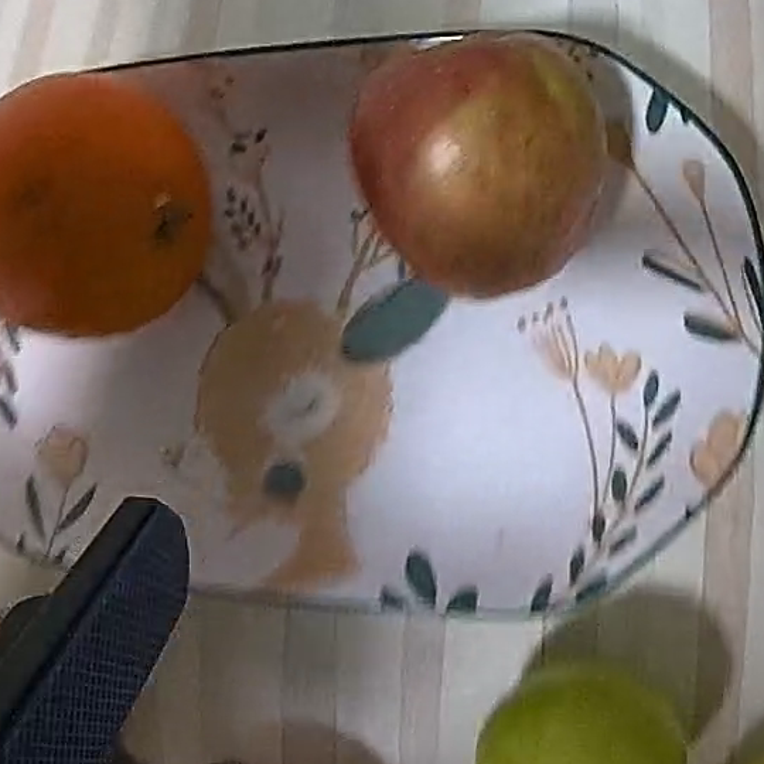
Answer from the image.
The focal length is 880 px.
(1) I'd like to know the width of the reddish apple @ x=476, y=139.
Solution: 5.7cm
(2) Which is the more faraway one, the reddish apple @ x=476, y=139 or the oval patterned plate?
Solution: The oval patterned plate
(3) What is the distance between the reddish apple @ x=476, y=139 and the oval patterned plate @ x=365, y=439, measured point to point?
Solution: 9.9cm
